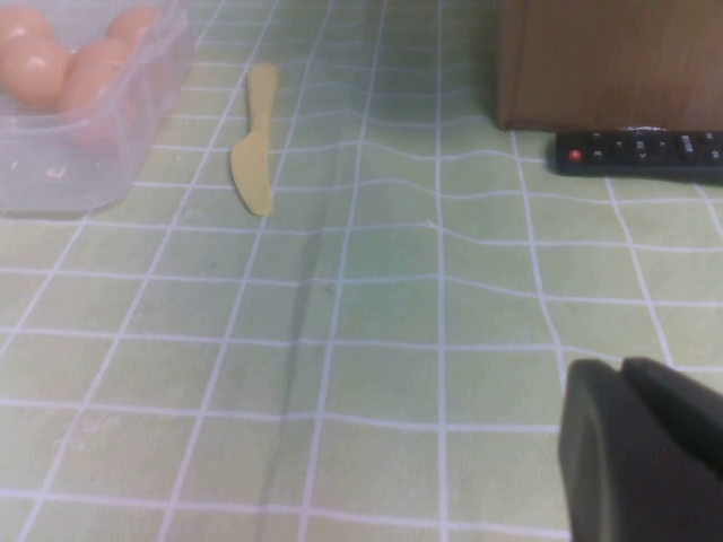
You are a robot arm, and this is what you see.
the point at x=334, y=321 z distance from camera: 31 cm.
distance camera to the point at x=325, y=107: 46 cm.
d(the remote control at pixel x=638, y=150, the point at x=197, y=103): 28 cm.
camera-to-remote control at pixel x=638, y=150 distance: 39 cm.
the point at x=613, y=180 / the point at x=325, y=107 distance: 19 cm.
